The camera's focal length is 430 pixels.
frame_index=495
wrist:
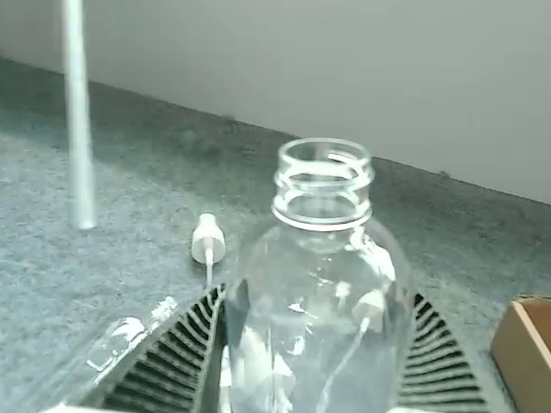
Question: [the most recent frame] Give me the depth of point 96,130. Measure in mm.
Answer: About 454 mm

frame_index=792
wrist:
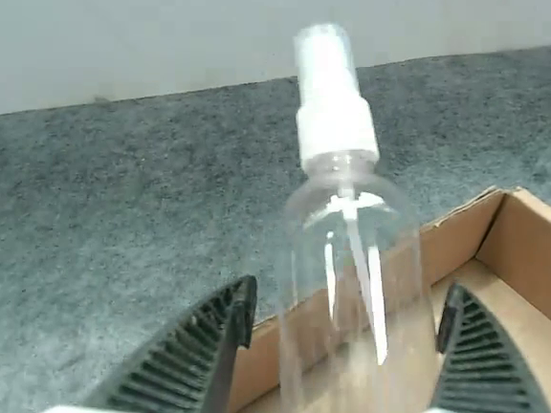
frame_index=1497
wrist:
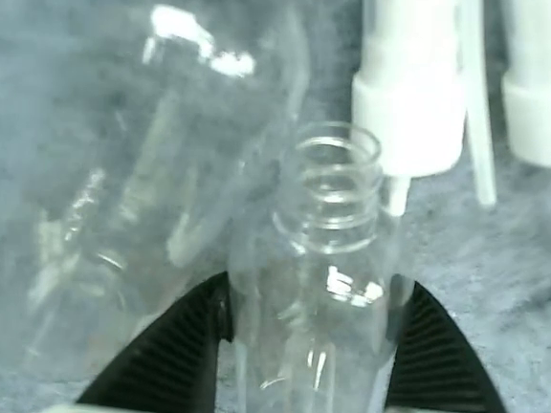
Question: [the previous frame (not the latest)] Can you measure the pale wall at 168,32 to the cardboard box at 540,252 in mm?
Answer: About 228 mm

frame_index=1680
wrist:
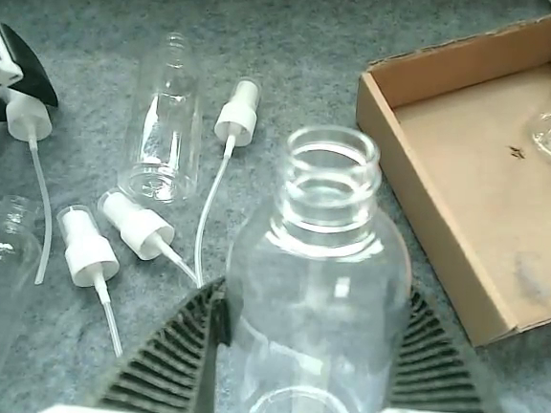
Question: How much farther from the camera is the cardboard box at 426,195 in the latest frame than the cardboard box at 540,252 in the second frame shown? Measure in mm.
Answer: 48 mm

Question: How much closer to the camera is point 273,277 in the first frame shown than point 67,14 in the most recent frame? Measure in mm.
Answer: 229 mm

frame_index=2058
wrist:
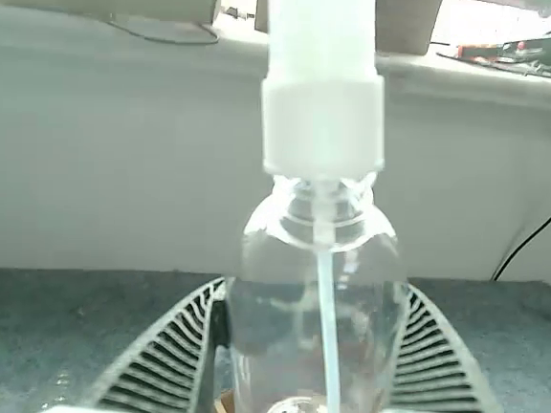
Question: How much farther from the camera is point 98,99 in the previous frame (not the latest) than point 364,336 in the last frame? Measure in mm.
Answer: 197 mm

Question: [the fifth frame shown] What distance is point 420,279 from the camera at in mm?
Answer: About 562 mm

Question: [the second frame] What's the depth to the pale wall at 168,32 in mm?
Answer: About 262 mm

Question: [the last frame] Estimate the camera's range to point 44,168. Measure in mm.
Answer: About 448 mm

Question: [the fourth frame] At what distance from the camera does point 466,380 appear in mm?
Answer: About 84 mm

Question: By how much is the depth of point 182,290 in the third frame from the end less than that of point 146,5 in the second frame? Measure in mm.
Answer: 111 mm

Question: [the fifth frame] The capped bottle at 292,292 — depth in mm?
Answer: About 96 mm

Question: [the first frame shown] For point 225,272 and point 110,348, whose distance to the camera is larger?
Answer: Point 225,272

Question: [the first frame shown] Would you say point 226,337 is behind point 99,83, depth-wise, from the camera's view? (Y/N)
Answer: N

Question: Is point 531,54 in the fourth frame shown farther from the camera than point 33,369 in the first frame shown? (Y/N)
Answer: Y

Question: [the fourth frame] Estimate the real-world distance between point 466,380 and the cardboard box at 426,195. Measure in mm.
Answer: About 135 mm

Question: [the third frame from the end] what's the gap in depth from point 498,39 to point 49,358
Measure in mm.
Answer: About 76 mm

